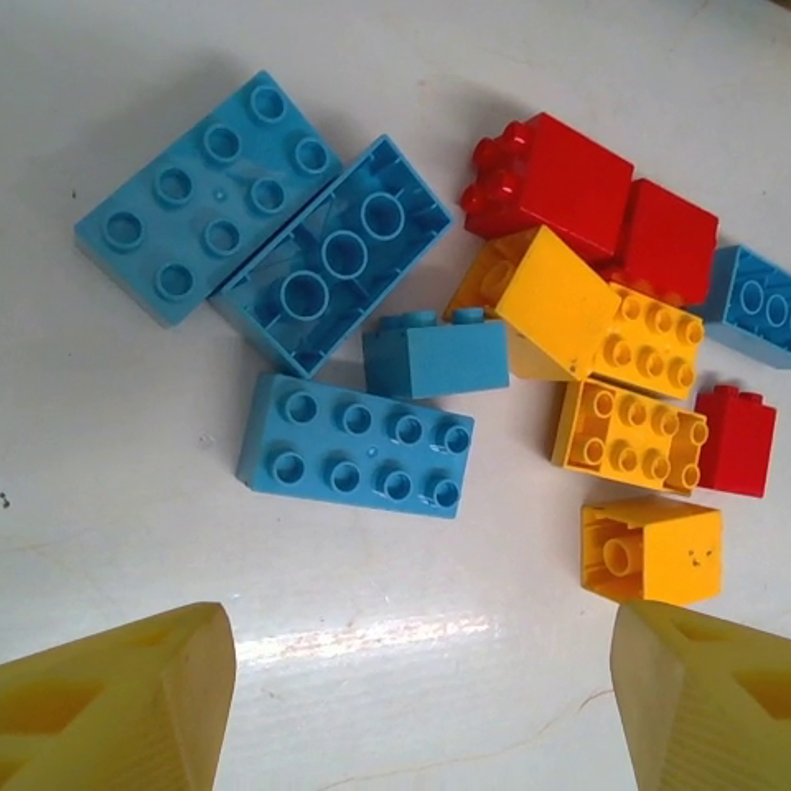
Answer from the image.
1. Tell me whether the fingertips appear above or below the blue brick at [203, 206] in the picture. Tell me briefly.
In the picture, the fingertips are below the blue brick at [203, 206].
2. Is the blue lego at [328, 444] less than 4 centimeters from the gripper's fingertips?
no
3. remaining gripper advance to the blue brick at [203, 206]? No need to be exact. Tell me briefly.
9 centimeters or so.
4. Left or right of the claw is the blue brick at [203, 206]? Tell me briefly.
Looks like left.
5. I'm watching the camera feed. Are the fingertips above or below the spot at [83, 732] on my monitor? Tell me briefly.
In the photo, the fingertips are above the spot at [83, 732].
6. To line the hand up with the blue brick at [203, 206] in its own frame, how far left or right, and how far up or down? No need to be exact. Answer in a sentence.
Move the gripper 5 centimeters to the left and 4 centimeters up.
